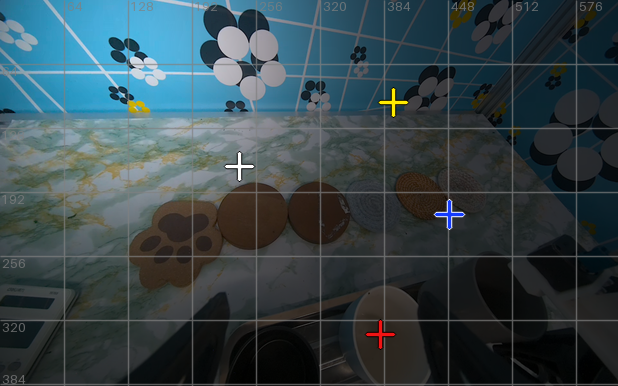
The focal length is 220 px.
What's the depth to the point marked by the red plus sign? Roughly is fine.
11 inches.

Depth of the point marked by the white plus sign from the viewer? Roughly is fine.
16 inches.

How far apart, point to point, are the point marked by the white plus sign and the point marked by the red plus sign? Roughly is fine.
14 inches.

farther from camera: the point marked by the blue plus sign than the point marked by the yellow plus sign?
Nope.

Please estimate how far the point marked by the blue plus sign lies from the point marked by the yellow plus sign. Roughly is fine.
13 inches.

